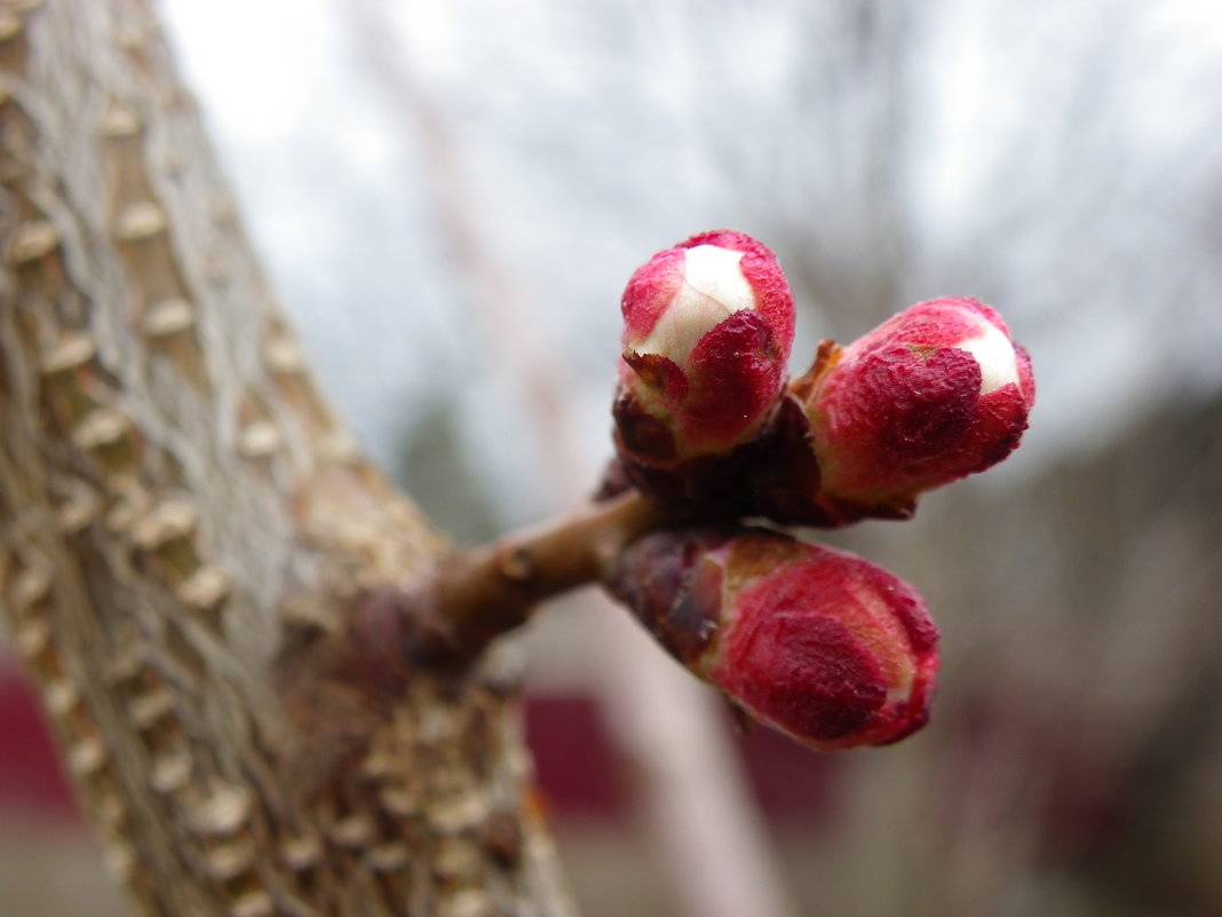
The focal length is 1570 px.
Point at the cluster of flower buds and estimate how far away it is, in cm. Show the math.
Position in the image: (798, 473)
Edge pixels: (758, 242), (816, 744)
Span in pixels = √((816 - 758)² + (744 - 242)²) = 505 px
Physical span ≈ 1.4 cm
Depth = focal length × physical span / span in pixels = 1570 × 1.4 / 505 = 4.4 cm
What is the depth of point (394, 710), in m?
0.06
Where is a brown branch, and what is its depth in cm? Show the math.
Position in the image: (522, 576)
Edge pixels: (407, 637), (690, 510)
Span in pixels = √((690 - 407)² + (637 - 510)²) = 310 px
Physical span ≈ 1.1 cm
Depth = focal length × physical span / span in pixels = 1570 × 1.1 / 310 = 5.6 cm
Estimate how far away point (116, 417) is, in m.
0.06
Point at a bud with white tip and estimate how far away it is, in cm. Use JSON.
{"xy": [699, 357], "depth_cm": 4.2}
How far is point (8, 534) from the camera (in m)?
0.06
